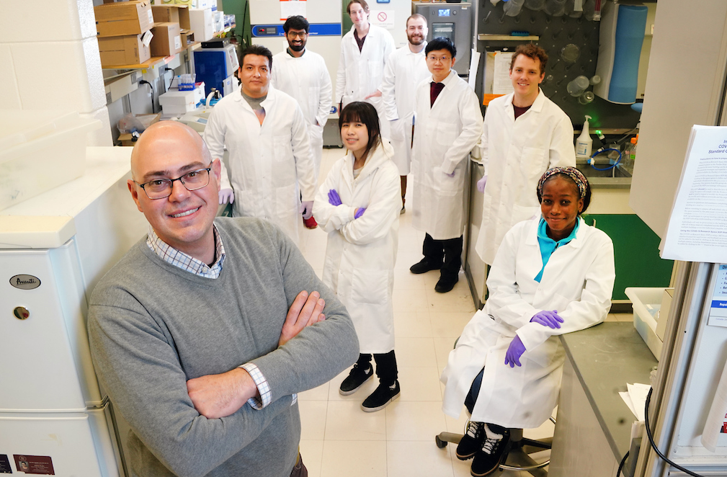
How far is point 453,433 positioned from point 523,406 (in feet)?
1.83

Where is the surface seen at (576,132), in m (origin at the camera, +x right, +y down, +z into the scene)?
(1.32, -0.65, 3.68)

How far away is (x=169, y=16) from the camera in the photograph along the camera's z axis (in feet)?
13.8

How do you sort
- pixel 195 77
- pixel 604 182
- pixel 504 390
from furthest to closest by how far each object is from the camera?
1. pixel 195 77
2. pixel 604 182
3. pixel 504 390

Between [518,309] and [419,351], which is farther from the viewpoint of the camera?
[419,351]

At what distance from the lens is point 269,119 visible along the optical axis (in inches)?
129

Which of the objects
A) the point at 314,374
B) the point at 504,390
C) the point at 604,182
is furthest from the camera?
the point at 604,182

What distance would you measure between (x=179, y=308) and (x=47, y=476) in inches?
22.5

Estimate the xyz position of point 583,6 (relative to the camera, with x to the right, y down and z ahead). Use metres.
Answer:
(1.31, -1.38, 3.51)

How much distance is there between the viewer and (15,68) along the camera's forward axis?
2096 mm

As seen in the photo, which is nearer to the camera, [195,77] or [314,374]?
[314,374]

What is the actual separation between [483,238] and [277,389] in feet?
7.61

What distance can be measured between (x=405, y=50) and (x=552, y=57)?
1.51 meters

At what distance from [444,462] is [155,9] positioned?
11.3 feet

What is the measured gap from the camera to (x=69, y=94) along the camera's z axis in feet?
7.07

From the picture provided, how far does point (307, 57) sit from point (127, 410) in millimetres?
3996

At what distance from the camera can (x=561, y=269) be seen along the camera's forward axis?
6.84 feet

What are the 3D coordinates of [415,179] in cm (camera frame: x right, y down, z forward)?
(35, -40, 400)

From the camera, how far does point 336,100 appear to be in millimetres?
6031

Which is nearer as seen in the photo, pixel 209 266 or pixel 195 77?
pixel 209 266

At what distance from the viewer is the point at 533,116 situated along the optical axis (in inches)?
119

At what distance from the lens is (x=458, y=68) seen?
6316 millimetres

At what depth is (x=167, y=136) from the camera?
4.14 feet
